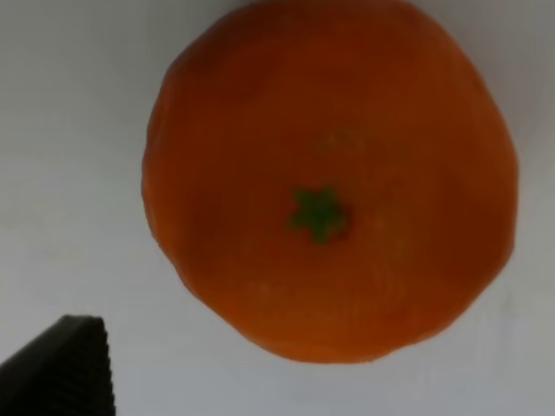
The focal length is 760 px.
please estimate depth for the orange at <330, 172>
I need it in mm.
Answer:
128 mm
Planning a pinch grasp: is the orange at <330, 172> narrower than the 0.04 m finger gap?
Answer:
Nope
